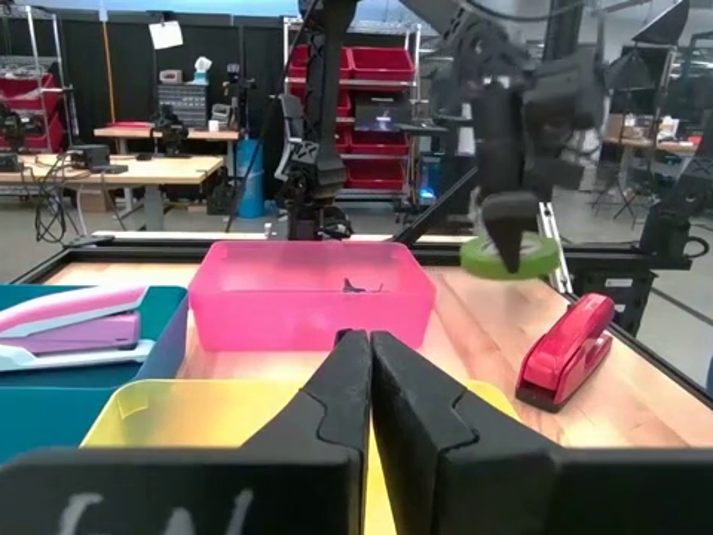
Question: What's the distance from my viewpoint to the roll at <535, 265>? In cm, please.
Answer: 57.5 cm

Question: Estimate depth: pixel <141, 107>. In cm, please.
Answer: 440.2 cm

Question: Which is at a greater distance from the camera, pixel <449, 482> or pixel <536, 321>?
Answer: pixel <536, 321>

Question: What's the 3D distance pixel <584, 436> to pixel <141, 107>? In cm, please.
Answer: 485.9 cm

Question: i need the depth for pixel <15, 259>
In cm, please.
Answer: 289.3 cm

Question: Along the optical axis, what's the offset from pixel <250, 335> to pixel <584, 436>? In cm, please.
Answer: -8.8 cm

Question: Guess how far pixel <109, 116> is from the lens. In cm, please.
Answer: 434.7 cm

